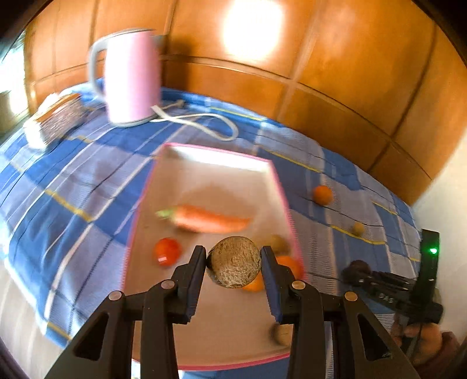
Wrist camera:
Q1. An instruction says 'move ___ from the orange at (x=321, y=194) to reach the pink kettle' in the camera's view. Which word would make it wrong, right or left?
A1. Right

Q2. Tallying items from right to left across the image, does the orange at (x=321, y=194) get tallied before the carrot?
A2. Yes

Q3. Suppose another picture is butted against this photo's left edge. Is the pink kettle nearer that shared border than the opposite edge?
A3. Yes

Q4. In image coordinates where y increases downward, which object has the bigger y value: the carrot or the pink kettle?
A4. The carrot

Q5. A robot must accept the correct claim about distance to the camera. Which does it accept: the orange at (x=321, y=194) is nearer or the carrot is nearer?
A5. The carrot is nearer

